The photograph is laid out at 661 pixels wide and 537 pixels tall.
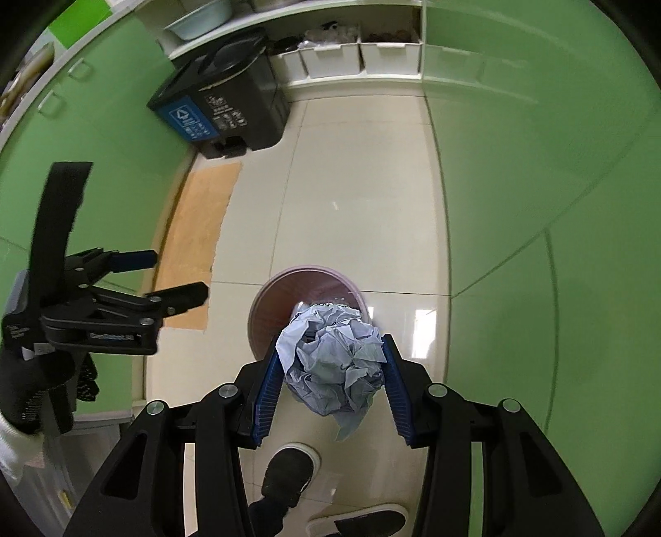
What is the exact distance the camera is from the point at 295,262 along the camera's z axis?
67.3cm

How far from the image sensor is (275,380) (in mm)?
90

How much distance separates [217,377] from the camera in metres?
0.63

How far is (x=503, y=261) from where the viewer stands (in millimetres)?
271

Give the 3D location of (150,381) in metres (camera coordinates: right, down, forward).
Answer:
(-0.648, 0.360, 0.671)

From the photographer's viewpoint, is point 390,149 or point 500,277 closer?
point 500,277

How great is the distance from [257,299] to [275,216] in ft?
1.21

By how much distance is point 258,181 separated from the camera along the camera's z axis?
771mm

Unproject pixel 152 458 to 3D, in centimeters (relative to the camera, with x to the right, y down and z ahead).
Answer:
(-4.4, 4.4, 3.8)

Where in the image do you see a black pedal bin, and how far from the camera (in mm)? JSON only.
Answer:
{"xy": [231, 98], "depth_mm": 568}

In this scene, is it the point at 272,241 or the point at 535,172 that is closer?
the point at 535,172

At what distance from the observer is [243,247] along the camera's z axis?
0.72 metres

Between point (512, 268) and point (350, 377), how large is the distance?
0.26m

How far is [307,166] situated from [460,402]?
805mm

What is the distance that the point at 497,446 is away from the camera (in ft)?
0.16

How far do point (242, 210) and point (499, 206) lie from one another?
0.71 m

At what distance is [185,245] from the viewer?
76.7 centimetres

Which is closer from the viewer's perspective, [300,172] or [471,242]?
[471,242]
